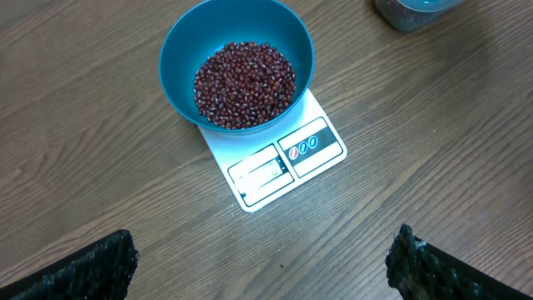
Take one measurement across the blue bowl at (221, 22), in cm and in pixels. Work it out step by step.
Actual size ≈ 16.6 cm
Edge pixels: (159, 66), (313, 66)
Size in the image = 313 - 159 = 154 px
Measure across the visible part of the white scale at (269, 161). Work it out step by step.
Actual size ≈ 15.2 cm
Edge pixels: (222, 172), (326, 116)
Size in the image = √((326 - 222)² + (172 - 116)²) = 118 px
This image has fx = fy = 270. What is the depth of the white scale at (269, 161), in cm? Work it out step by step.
Distance from the camera = focal length × actual size / size in the image = 270 × 15.2 / 118 = 34.8 cm
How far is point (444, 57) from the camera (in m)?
0.386
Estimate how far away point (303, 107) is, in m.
0.354
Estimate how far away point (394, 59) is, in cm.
39.0
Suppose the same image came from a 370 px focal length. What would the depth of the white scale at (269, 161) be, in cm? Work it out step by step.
Distance from the camera = focal length × actual size / size in the image = 370 × 15.2 / 118 = 47.7 cm
